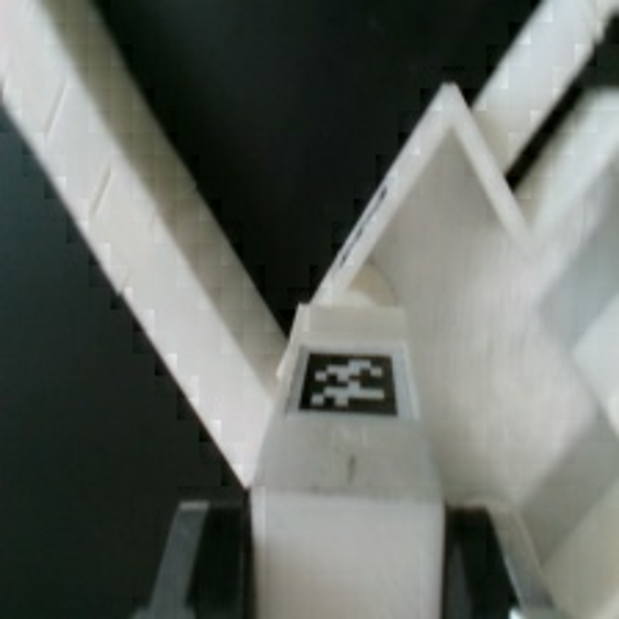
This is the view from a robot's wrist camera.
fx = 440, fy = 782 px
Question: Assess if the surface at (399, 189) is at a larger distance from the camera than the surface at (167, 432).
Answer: nope

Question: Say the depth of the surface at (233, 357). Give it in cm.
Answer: approximately 14.3 centimetres

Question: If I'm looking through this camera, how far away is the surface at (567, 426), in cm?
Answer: approximately 15.3 centimetres

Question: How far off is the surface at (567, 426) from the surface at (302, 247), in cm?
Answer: approximately 10.0 centimetres

